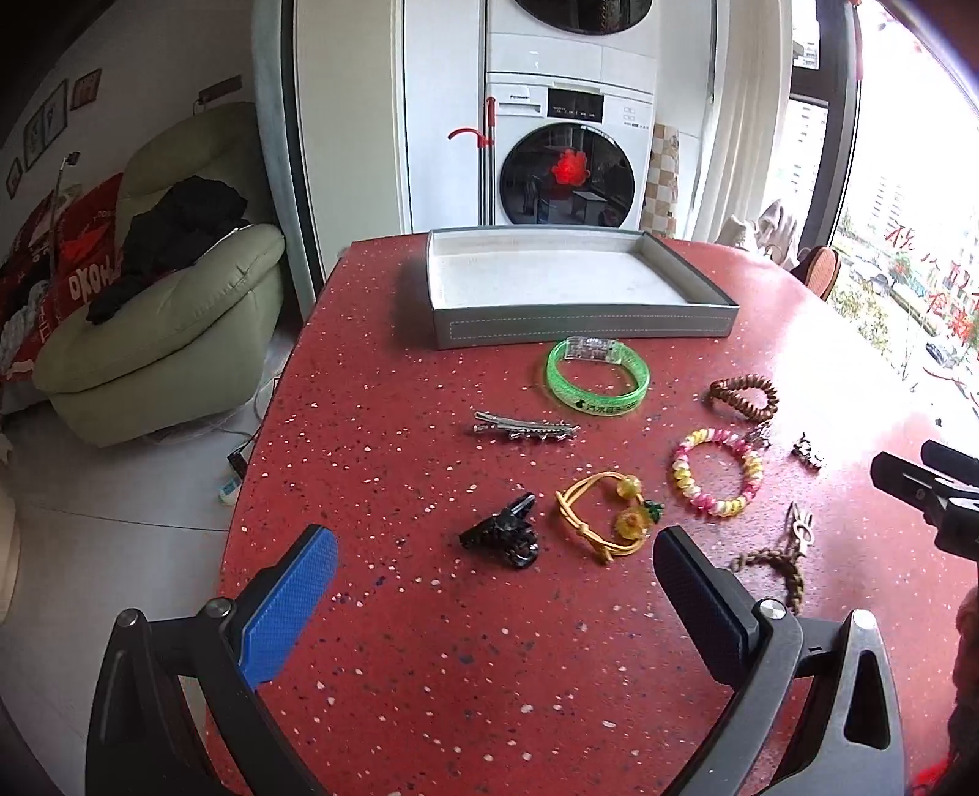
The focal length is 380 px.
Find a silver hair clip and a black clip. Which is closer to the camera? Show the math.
Silver hair clip: pixel (518, 429), depth ≈ 22.5 cm
Black clip: pixel (508, 531), depth ≈ 16.8 cm
Comparison: 16.8 < 22.5
Closer to the camera: black clip
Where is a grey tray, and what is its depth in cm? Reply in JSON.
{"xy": [497, 283], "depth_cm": 37.2}
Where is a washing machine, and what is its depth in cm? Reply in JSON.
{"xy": [573, 144], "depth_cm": 100.9}
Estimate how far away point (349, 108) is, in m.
0.655
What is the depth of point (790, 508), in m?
0.186
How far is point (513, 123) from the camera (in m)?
0.943
